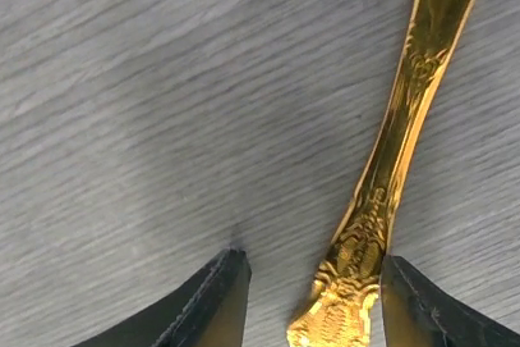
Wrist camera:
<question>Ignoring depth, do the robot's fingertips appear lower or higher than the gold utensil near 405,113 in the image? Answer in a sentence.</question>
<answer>In the image, the robot's fingertips appear lower than the gold utensil near 405,113.</answer>
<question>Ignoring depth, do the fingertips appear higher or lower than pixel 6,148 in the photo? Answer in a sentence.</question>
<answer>In the photo, the fingertips appear lower than pixel 6,148.</answer>
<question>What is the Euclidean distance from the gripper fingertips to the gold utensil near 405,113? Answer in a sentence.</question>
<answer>Right now, the gold utensil near 405,113 is 5.2 cm from the gripper tips.</answer>
